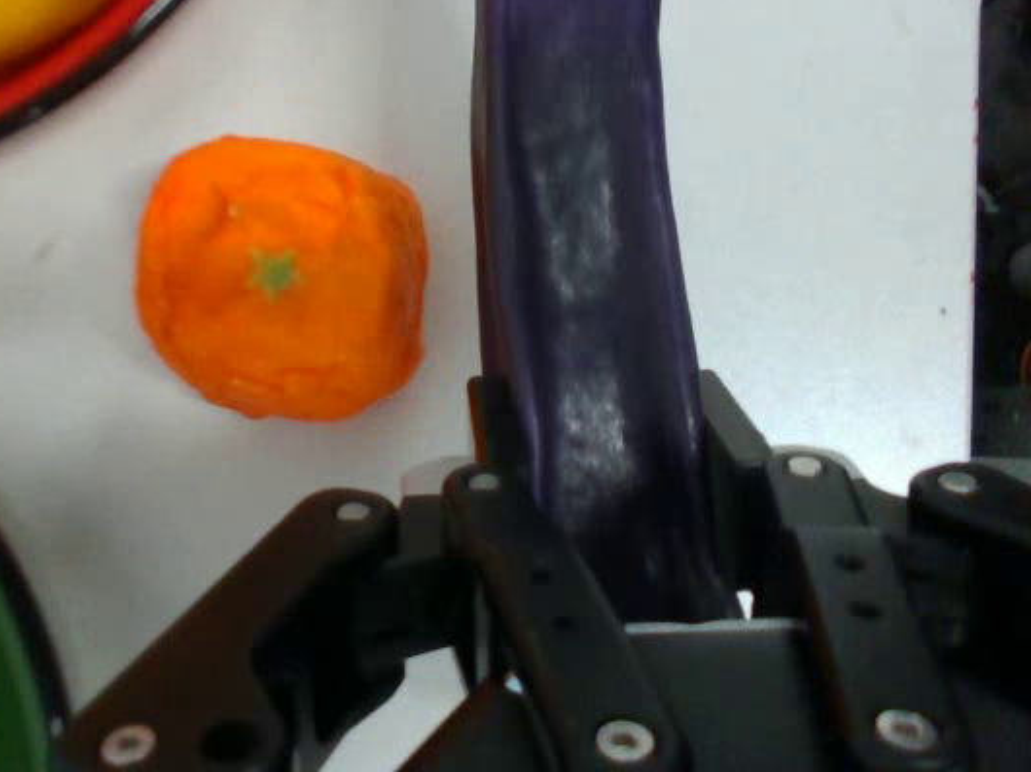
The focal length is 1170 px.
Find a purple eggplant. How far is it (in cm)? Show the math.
Position in the image: (588, 335)
Edge pixels: (479, 240), (673, 221)
Span in the image = sqrt((673 - 479)**2 + (240 - 221)**2) = 195 px
Physical span ~ 3.1 cm
Depth = focal length * physical span / span in the image = 1170 * 3.1 / 195 = 18.6 cm
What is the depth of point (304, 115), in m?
0.284
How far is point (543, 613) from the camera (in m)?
0.113
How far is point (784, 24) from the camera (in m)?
0.285
